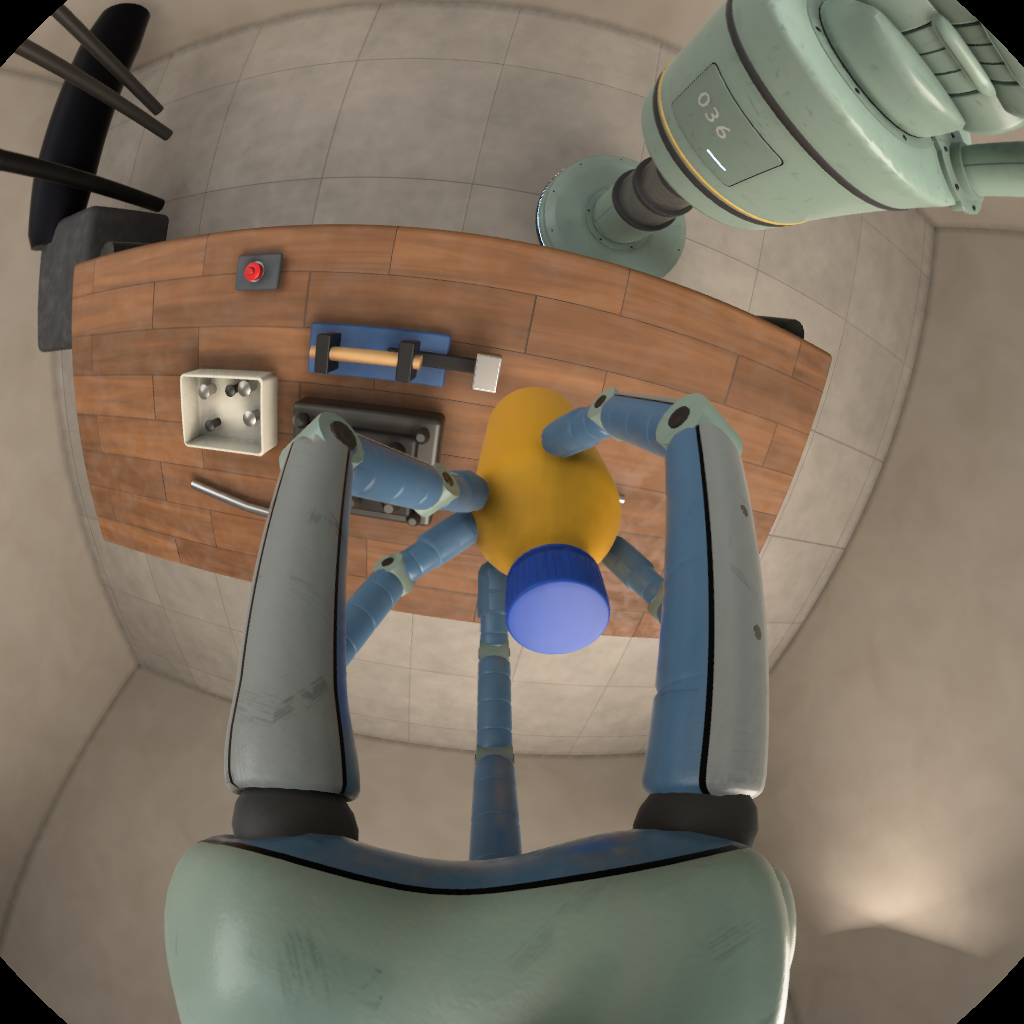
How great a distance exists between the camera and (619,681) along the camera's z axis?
213.6 centimetres

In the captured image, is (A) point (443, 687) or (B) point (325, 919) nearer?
(B) point (325, 919)

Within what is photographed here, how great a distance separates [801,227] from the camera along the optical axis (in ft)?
3.547

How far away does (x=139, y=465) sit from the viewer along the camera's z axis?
0.612 meters

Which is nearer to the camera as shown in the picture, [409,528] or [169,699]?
[409,528]

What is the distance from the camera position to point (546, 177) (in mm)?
1053

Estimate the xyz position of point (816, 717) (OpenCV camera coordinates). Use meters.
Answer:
(1.784, 1.204, 1.713)

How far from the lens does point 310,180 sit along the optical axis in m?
0.992

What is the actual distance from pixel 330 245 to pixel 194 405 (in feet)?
1.198

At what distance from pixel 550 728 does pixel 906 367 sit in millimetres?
2965

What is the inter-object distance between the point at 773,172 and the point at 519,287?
0.379 m

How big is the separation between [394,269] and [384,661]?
1.943 metres

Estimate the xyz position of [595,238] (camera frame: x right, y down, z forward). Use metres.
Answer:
(0.232, -0.759, 0.943)

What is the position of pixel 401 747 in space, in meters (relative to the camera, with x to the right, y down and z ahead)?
(-0.730, 1.555, 2.325)

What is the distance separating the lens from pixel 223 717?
2073 mm

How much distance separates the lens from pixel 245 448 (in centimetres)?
57.6

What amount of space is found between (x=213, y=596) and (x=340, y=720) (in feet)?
7.927

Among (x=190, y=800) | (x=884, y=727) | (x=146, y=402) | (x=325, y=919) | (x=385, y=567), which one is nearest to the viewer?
(x=325, y=919)

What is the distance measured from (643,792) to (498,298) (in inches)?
117.07

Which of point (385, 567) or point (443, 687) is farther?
point (443, 687)

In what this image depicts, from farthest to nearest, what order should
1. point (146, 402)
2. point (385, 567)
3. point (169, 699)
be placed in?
point (169, 699)
point (146, 402)
point (385, 567)

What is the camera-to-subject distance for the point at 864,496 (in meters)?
1.659

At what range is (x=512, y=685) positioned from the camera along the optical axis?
6.901 feet
